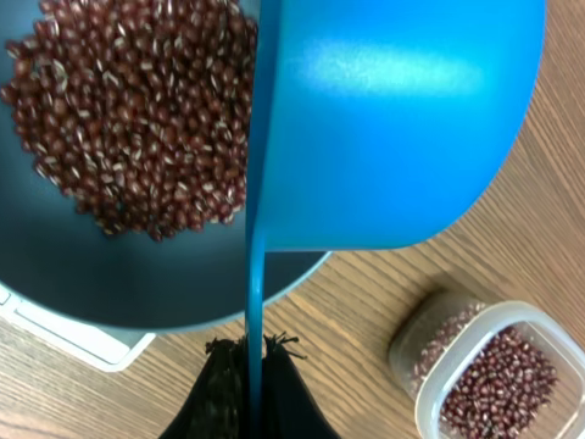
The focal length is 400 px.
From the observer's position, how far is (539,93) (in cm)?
31.7

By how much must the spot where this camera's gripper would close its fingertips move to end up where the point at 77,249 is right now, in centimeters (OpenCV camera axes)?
(-8.7, -2.1, 7.3)

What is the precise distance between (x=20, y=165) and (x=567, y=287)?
1.445 feet

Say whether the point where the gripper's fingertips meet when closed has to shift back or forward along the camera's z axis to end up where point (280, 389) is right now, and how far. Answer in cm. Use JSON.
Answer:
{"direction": "back", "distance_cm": 2.7}

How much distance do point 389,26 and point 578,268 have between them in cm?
40.7

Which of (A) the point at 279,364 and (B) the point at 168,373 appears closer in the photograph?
(A) the point at 279,364

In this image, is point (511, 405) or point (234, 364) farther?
point (511, 405)

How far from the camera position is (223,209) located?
20.2cm

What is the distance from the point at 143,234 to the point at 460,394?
275 millimetres

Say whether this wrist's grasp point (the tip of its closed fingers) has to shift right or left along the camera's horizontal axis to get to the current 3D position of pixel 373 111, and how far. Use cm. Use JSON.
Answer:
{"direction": "right", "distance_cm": 2.2}

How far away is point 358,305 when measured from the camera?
12.04 inches

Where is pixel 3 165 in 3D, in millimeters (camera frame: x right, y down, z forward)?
(-119, -22, 152)

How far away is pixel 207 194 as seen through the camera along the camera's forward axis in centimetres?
19.9

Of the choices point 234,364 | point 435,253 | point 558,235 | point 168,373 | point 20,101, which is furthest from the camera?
point 558,235

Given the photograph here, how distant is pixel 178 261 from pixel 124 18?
11.2 cm

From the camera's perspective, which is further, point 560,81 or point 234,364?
point 560,81

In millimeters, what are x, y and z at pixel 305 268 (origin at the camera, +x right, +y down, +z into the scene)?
(5, 20, 164)

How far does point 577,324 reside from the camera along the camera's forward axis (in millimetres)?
402

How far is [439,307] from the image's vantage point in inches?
12.07

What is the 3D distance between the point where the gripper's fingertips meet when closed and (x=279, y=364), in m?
0.018

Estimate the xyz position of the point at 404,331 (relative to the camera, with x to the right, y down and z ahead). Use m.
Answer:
(0.086, 0.087, 0.315)

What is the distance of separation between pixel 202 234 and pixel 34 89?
0.099 m

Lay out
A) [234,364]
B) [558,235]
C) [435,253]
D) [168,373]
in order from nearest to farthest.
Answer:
[234,364] < [168,373] < [435,253] < [558,235]

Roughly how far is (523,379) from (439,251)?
0.406 feet

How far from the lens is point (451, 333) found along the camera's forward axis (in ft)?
0.911

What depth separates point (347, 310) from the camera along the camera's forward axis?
0.995 ft

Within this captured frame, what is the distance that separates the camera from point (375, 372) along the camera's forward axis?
0.329 m
